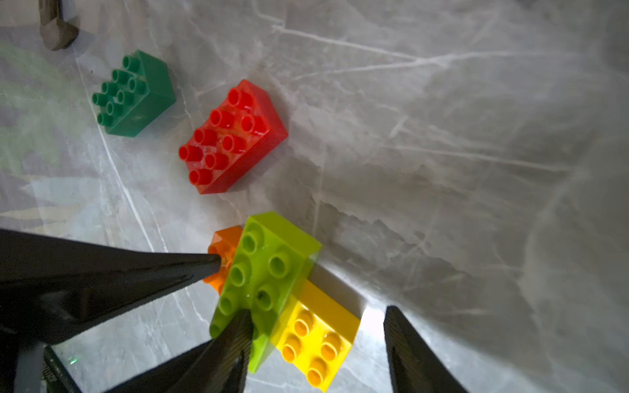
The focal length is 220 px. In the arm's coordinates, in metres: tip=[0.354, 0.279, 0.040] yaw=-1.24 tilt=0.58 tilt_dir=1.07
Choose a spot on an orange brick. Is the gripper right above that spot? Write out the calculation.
Orange brick: at (226, 239)
Where the gripper would land: (337, 289)
Error right in the picture ≈ -0.063 m
Error up in the picture ≈ 0.024 m
Picture right, in the arm's axes = (cos(yaw), sin(yaw)) = (cos(-1.24), sin(-1.24)) = (0.325, -0.946)
Picture up, in the arm's axes = (-sin(yaw), cos(yaw)) = (0.946, 0.325)
Move = error right × picture right + error up × picture up = -0.063 × (0.325, -0.946) + 0.024 × (0.946, 0.325) = (0.002, 0.067) m
Goal = tip + move = (0.354, 0.279) + (0.002, 0.067) = (0.356, 0.346) m
Length of the move = √(0.002² + 0.067²) = 0.067 m
Lined up (within 0.02 m)? 0.067 ≥ 0.02, so no
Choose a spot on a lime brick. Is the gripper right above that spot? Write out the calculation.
Lime brick: at (269, 269)
Where the gripper would land: (337, 289)
Error right in the picture ≈ -0.017 m
Error up in the picture ≈ 0.022 m
Picture right, in the arm's axes = (cos(yaw), sin(yaw)) = (cos(-1.24), sin(-1.24)) = (0.325, -0.946)
Picture up, in the arm's axes = (-sin(yaw), cos(yaw)) = (0.946, 0.325)
Move = error right × picture right + error up × picture up = -0.017 × (0.325, -0.946) + 0.022 × (0.946, 0.325) = (0.015, 0.023) m
Goal = tip + move = (0.354, 0.279) + (0.015, 0.023) = (0.369, 0.302) m
Length of the move = √(0.015² + 0.023²) = 0.027 m
Lined up (within 0.02 m)? 0.027 ≥ 0.02, so no
